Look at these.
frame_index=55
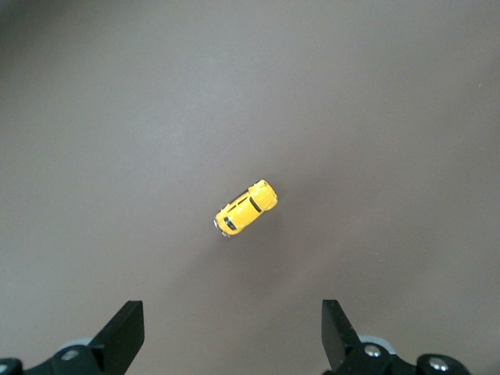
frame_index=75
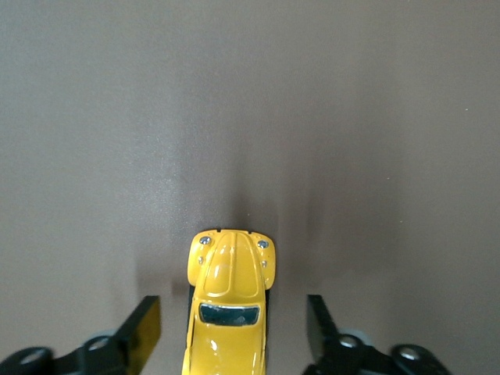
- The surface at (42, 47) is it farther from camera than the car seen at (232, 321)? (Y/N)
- Y
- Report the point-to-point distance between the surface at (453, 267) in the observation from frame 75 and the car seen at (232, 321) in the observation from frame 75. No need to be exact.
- 14 cm
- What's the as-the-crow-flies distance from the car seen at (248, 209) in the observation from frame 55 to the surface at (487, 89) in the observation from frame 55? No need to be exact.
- 46 cm
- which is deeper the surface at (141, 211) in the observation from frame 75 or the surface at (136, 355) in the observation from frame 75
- The surface at (141, 211) in the observation from frame 75
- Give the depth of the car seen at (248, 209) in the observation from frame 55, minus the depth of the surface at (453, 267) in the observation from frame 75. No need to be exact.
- 29 cm
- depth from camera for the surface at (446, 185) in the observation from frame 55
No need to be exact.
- 53 cm
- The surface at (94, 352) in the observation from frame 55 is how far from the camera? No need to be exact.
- 11 cm
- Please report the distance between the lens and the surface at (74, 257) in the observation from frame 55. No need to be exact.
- 49 cm
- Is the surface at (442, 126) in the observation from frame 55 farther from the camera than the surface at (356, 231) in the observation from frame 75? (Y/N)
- Y
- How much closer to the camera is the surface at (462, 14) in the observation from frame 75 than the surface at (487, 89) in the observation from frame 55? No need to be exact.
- 34 cm
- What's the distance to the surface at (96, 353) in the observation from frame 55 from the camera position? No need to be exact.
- 11 cm
